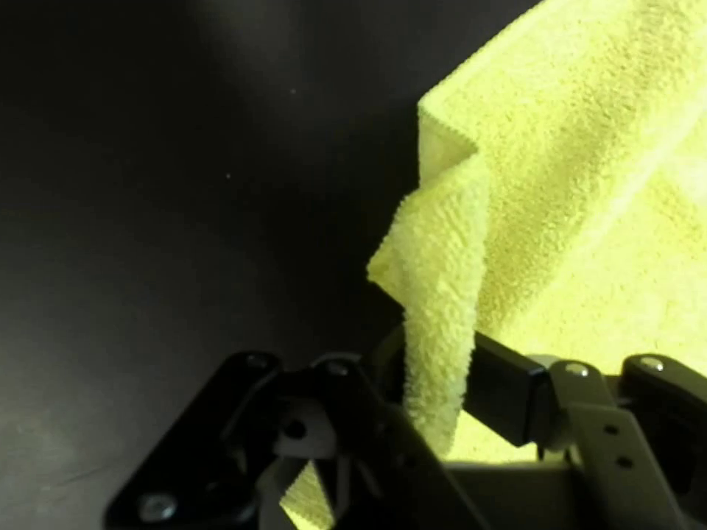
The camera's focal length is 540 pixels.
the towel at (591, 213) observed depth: 17.7 cm
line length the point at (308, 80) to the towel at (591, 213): 10.1 cm
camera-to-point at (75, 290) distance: 17.9 cm
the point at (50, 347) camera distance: 18.1 cm
